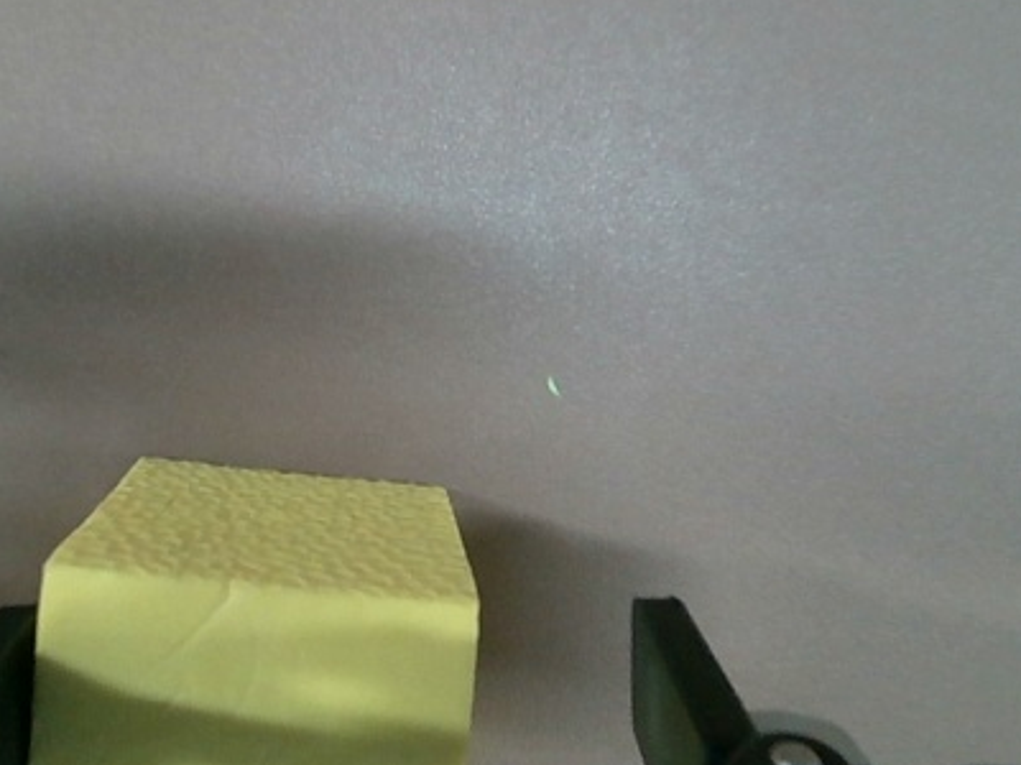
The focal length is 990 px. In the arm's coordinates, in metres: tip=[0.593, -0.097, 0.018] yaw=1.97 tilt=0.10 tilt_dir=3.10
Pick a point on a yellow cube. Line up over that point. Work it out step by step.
Yellow cube: at (259, 646)
Going straight down, the gripper lands at: (343, 616)
Offset right in the picture ≈ -0.011 m
Offset up in the picture ≈ 0.010 m, ignoring height (the point only appears below the landing spot because of the viewpoint)
Picture right, in the arm's axes = (cos(yaw), sin(yaw)) = (cos(1.97), sin(1.97)) = (-0.389, 0.921)
Picture up, in the arm's axes = (-sin(yaw), cos(yaw)) = (-0.921, -0.389)
Move = offset right × picture right + offset up × picture up = -0.011 × (-0.389, 0.921) + 0.010 × (-0.921, -0.389) = (-0.005, -0.014) m
New position = tip + move = (0.593, -0.097) + (-0.005, -0.014) = (0.588, -0.111) m
Length of the move = √((-0.005)² + (-0.014)²) = 0.015 m
Lined up before moving (within 0.02 m)? 0.015 < 0.02, so yes
